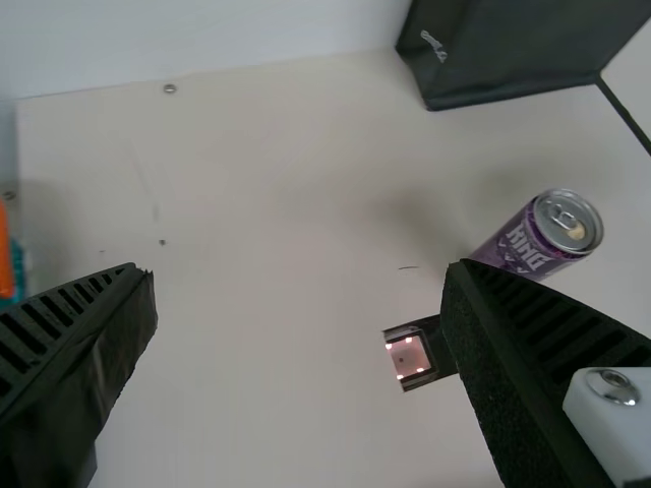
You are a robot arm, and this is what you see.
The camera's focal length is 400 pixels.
**Looking at this photo, what's the depth of the point at (295, 225)?
Options: 27 inches | 17 inches**
17 inches

**I need to know if the point at (255, 203) is closer than 20 inches to the camera.
Options: Yes | No**
Yes

**Which is at less depth: the can seen at (541, 237) or the point at (78, 308)?
Options: the can seen at (541, 237) | the point at (78, 308)**
the point at (78, 308)

**Estimate the true distance between the point at (349, 87) and the can seen at (541, 237).
Options: 13 inches | 62 inches | 28 inches | 135 inches**
13 inches

**Tell me how far into the scene the point at (590, 182) sits, measured from the camera.
Options: 14 inches | 7 inches | 10 inches | 20 inches**
20 inches

**Could you check if the point at (230, 102) is closer to the camera than 33 inches?
Options: Yes | No**
Yes

**Between the point at (349, 87) and the point at (135, 447), which is further from where the shot was taken?
Options: the point at (349, 87) | the point at (135, 447)**
the point at (349, 87)

**If you measured straight from the point at (590, 182) to the point at (295, 225) with a ruler, what would you get?
Options: 10 inches | 15 inches | 4 inches | 7 inches**
15 inches

